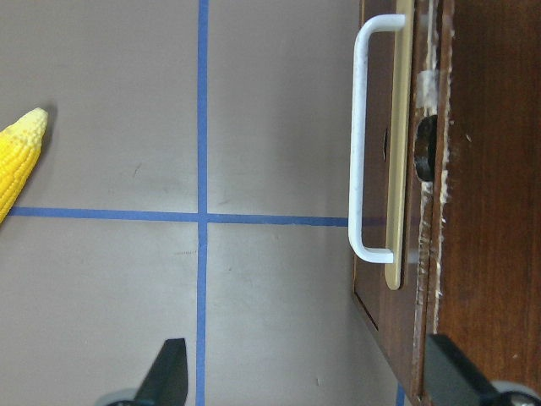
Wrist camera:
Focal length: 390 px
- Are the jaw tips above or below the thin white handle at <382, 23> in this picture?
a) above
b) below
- b) below
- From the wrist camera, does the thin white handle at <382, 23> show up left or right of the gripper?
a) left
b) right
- b) right
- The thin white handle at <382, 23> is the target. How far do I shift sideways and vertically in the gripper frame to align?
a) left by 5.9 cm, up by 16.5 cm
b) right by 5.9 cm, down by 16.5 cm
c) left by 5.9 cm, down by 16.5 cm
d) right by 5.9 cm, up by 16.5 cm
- d) right by 5.9 cm, up by 16.5 cm
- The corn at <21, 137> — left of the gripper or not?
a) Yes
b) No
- a) Yes
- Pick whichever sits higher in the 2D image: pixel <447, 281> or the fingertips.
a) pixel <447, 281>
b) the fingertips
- a) pixel <447, 281>
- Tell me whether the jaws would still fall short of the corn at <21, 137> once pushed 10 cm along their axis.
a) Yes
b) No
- a) Yes
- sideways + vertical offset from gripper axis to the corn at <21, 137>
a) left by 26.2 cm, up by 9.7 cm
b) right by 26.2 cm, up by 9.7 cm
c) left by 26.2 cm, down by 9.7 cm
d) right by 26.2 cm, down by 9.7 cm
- a) left by 26.2 cm, up by 9.7 cm
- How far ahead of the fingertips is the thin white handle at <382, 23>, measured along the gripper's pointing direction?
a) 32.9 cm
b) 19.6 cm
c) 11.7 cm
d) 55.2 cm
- c) 11.7 cm
